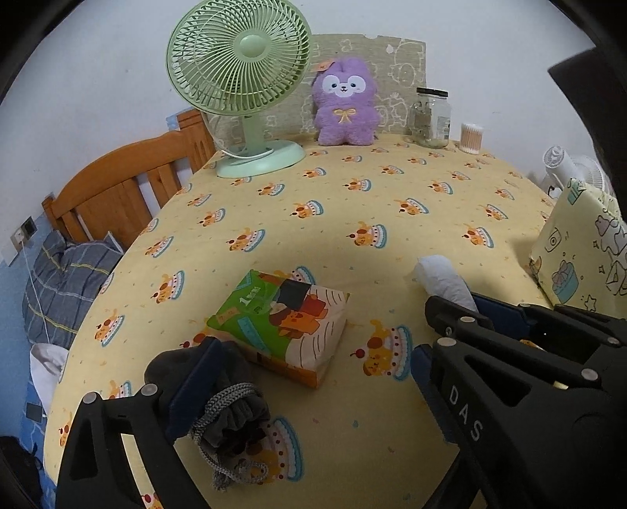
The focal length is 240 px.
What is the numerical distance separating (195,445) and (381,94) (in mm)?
674

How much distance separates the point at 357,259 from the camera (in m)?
0.193

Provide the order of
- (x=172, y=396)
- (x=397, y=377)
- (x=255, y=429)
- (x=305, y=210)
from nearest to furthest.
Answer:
(x=172, y=396), (x=255, y=429), (x=397, y=377), (x=305, y=210)

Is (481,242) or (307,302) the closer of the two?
(307,302)

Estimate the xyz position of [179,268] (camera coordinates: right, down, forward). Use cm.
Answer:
(-13.3, -0.5, 20.7)

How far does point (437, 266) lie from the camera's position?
0.141 metres

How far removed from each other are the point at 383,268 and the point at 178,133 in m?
0.608

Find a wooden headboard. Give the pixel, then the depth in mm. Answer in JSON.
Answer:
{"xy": [121, 188], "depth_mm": 549}

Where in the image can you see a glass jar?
(431, 117)

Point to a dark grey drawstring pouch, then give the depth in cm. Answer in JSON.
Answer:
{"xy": [231, 422], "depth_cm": 8.6}

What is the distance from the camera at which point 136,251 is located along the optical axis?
9.46 inches

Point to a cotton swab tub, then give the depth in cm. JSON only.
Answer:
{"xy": [472, 138], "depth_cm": 40.4}

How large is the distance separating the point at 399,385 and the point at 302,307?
0.230 feet

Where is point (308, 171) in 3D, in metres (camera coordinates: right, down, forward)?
(-0.012, -0.158, 0.348)

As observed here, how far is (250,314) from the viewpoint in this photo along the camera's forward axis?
129 mm

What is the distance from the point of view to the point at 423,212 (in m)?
0.238

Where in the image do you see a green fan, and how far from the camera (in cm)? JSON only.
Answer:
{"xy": [243, 90], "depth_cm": 24.4}

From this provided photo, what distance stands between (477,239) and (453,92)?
0.526 m

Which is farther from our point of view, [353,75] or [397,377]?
[353,75]

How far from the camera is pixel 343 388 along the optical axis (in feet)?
0.393

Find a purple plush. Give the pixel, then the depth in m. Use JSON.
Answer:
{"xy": [345, 105], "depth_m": 0.392}

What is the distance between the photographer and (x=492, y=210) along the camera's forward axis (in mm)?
238

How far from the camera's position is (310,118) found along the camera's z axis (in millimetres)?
500
